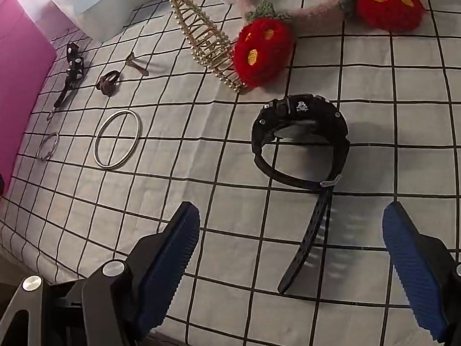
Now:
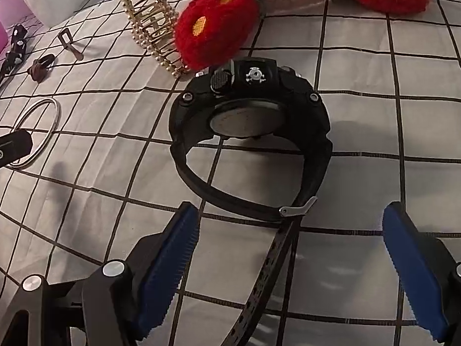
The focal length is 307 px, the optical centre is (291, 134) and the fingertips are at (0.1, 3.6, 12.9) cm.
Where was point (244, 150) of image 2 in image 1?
[293, 145]
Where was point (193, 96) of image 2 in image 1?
[266, 121]
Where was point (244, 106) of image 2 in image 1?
[295, 124]
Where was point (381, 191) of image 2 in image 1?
[383, 168]
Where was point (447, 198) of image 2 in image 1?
[426, 172]
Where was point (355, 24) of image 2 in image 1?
[365, 42]
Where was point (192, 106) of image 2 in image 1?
[266, 127]
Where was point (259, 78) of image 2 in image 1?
[304, 109]
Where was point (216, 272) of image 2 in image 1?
[283, 223]
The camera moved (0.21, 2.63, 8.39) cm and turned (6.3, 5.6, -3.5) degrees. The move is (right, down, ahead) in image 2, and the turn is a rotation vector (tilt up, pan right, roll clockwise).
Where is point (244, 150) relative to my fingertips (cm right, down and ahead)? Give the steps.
In image 1: (293, 145)
Lens distortion: small
Without the rotation = (293, 145) rotated by (-6.3, -5.6, 3.5) degrees = (261, 178)
Shift in y = 178 - 150 = 28 px
Pixels from centre = 178 - 134 = 44 px
Depth = (focal length * move down - pixels from centre * move ahead) / shift = (307 * 2.63 - 44 * 8.39) / 28 = (807.41 - 369.16) / 28 = 438.25 / 28 = 15.7 cm
Right of the camera = (x - centre x) * depth / focal length = (244 - 291) * 15.7 / 307 = -2.4 cm
Down from the camera = (y - centre y) * depth / focal length = (150 - 134) * 15.7 / 307 = 0.8 cm
From the fingertips = (right, down, depth) - fingertips = (-2.4, 0.8, 15.7) - (0.1, 3.6, 12.9) = (-2.5, -2.8, 2.8) cm
If I closed now, would that point be between the fingertips? no
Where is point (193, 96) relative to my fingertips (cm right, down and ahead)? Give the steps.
In image 1: (266, 121)
Lens distortion: small
Without the rotation = (266, 121) rotated by (-6.3, -5.6, 3.5) degrees = (235, 152)
Shift in y = 152 - 96 = 56 px
Pixels from centre = 152 - 134 = 18 px
Depth = (focal length * move down - pixels from centre * move ahead) / shift = (307 * 2.63 - 18 * 8.39) / 56 = (807.41 - 151.02) / 56 = 656.39 / 56 = 11.7 cm
Right of the camera ~ -3.9 cm
Down from the camera ~ -1.5 cm
From the fingertips = (right, down, depth) - fingertips = (-3.9, -1.5, 11.7) - (0.1, 3.6, 12.9) = (-4.0, -5.1, -1.2) cm
If I closed now, would that point be between the fingertips? no
